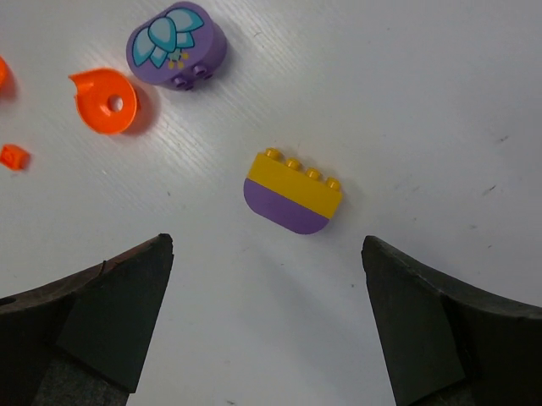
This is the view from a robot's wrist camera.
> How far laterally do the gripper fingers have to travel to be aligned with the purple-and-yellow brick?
Right by 1.5 cm
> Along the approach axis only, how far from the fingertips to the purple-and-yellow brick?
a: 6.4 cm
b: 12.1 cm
a
